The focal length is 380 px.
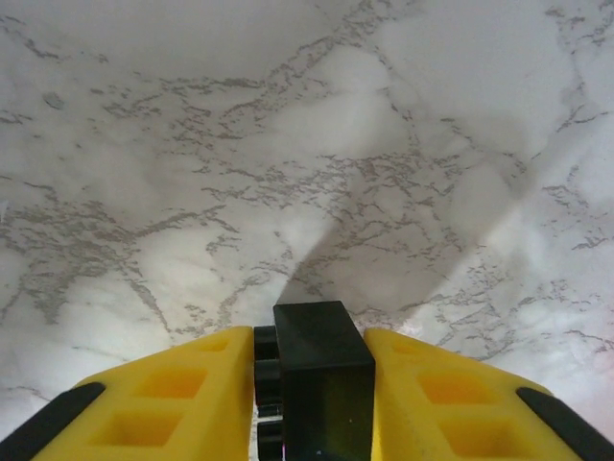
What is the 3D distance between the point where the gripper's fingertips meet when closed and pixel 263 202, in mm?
38

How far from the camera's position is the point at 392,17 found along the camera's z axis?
3.66 inches

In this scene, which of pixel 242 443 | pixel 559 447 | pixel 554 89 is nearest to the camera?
pixel 559 447

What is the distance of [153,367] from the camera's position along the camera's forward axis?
7.1cm

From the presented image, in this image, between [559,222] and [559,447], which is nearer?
[559,447]

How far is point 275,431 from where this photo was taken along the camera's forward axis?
0.272 feet

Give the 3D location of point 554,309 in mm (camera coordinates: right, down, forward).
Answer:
(82, 27, 123)

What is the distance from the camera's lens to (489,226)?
0.365ft

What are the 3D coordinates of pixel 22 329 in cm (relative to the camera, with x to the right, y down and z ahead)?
(-6.9, 2.5, 9.1)

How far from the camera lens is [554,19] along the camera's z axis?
0.102 metres

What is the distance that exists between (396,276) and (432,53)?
0.061m

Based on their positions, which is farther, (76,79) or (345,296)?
(345,296)

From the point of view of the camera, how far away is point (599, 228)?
0.120 m

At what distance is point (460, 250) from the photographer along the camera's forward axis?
11.1 centimetres

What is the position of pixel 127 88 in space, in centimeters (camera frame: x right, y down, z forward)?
(-4.1, -3.2, 8.5)

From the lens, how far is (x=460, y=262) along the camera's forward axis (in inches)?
4.40

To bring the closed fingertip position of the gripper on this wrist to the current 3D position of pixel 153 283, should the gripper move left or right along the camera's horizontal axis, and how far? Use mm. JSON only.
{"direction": "left", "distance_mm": 40}

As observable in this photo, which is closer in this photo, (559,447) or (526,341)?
(559,447)

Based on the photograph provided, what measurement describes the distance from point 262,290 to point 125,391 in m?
0.044

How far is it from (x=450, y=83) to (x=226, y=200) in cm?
6.7

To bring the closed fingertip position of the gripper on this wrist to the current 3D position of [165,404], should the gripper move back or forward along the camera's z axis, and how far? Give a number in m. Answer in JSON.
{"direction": "back", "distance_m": 0.036}

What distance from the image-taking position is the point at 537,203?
113mm

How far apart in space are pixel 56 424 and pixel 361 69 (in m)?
0.094

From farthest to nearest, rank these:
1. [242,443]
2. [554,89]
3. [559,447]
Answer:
1. [554,89]
2. [242,443]
3. [559,447]

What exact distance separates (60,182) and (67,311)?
0.032 metres

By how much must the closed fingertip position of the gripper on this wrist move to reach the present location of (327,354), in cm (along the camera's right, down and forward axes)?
(0.4, -0.4, -1.8)

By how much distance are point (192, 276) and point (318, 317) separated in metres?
0.034
